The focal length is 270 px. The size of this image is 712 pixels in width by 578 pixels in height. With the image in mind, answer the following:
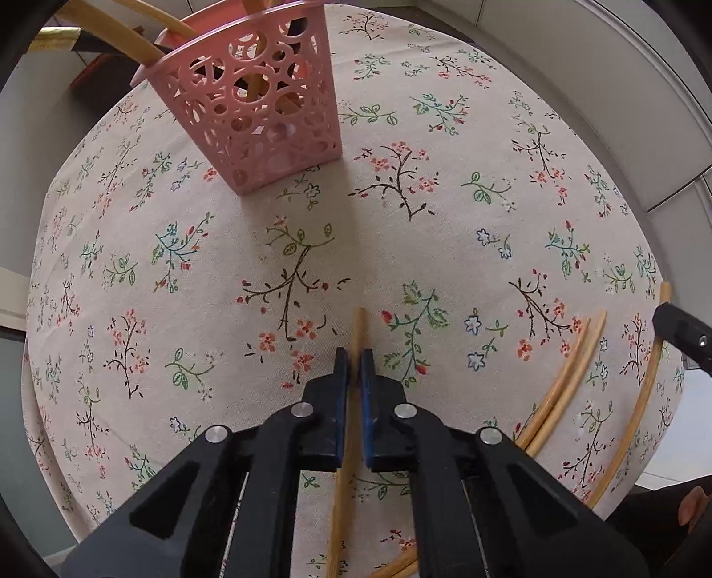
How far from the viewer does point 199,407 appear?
4.75 inches

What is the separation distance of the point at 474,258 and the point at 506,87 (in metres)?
0.188

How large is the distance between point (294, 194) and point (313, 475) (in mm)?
151

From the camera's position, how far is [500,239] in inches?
5.40

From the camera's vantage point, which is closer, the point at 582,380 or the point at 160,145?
the point at 582,380

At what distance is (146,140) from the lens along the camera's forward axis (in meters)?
0.162

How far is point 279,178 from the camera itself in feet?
0.482

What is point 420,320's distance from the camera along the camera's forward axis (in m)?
0.129

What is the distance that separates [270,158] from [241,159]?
0.016 m

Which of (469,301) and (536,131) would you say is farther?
(536,131)

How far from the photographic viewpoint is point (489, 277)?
5.23 inches

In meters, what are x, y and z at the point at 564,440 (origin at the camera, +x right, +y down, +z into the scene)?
(0.125, 0.090, 0.110)

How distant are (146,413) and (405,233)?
0.616ft

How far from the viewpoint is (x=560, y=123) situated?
0.534ft

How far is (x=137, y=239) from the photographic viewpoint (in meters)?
0.143

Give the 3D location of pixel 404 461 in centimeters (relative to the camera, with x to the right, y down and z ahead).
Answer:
(1.3, 4.8, 6.5)

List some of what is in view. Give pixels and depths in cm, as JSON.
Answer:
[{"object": "wooden chopstick", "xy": [358, 330], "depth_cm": 12.8}, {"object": "floral tablecloth", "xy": [444, 223], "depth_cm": 13.9}]

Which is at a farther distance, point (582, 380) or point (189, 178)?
point (189, 178)
